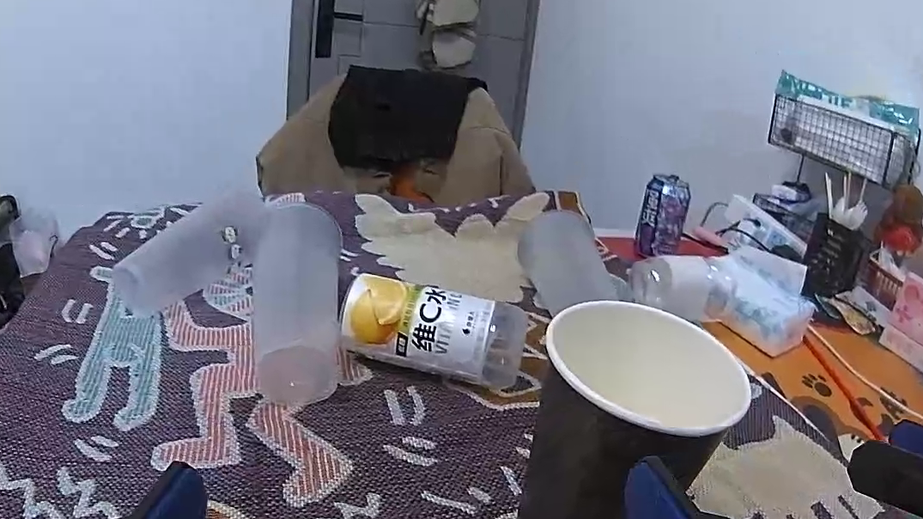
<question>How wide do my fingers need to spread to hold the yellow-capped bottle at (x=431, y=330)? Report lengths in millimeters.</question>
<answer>61</answer>
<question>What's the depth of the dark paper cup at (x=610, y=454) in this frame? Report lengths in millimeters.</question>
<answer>175</answer>
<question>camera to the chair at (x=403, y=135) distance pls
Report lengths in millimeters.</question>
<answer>1065</answer>
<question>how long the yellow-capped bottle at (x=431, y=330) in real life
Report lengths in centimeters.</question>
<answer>13.0</answer>
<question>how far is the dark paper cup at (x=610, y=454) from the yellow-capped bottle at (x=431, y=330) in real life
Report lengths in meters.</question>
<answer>0.202</answer>
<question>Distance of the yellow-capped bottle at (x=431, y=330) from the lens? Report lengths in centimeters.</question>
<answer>36.5</answer>
